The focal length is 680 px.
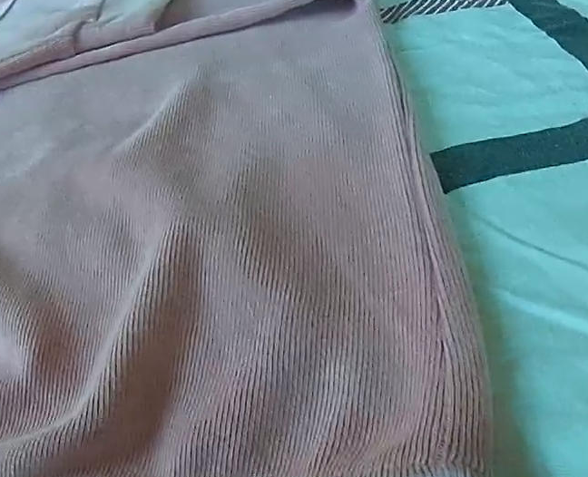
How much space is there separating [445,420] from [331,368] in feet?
0.117

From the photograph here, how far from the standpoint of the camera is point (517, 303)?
18.9 cm

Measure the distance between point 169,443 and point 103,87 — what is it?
22.6 centimetres

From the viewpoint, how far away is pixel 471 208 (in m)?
0.222

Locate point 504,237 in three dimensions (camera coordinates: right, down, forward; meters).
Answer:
(0.067, -0.001, 0.209)

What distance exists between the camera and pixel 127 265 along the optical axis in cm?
22.4

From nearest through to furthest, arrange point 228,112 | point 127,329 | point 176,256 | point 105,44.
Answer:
1. point 127,329
2. point 176,256
3. point 228,112
4. point 105,44

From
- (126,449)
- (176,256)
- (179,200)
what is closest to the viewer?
(126,449)

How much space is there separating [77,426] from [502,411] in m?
0.114

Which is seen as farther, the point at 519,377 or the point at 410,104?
the point at 410,104

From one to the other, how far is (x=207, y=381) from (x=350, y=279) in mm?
51

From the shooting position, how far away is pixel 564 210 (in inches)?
8.41

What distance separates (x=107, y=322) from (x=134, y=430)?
0.144ft

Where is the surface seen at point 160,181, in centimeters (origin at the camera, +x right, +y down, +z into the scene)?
(-5.1, -2.2, 25.5)

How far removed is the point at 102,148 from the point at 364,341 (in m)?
0.164

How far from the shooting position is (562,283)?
19.1cm

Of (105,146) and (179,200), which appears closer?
(179,200)

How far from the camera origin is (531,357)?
0.570 feet

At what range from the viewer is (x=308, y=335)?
0.609 ft

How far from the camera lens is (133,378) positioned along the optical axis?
0.603 ft

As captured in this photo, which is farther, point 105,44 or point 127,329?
point 105,44

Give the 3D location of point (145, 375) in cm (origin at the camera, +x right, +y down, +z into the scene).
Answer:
(-4.2, 3.7, 18.4)

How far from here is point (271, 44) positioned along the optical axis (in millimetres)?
332
